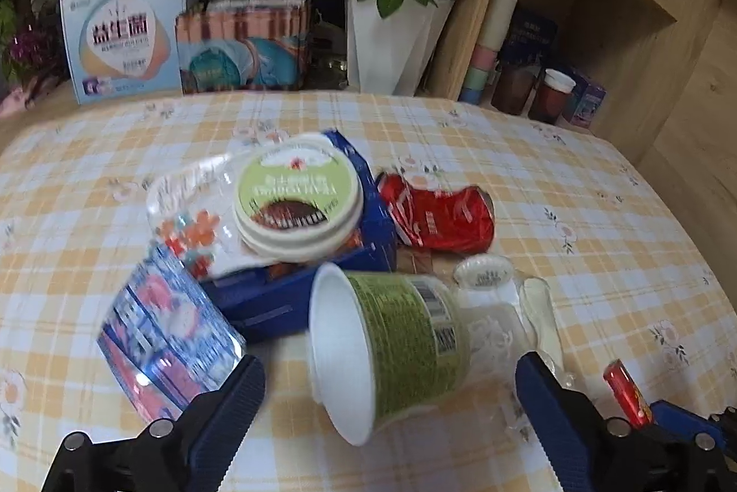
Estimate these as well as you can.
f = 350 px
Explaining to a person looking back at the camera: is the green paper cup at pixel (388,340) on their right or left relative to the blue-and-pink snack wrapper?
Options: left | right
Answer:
left
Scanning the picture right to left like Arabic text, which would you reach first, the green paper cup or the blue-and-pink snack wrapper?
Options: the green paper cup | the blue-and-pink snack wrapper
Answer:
the green paper cup
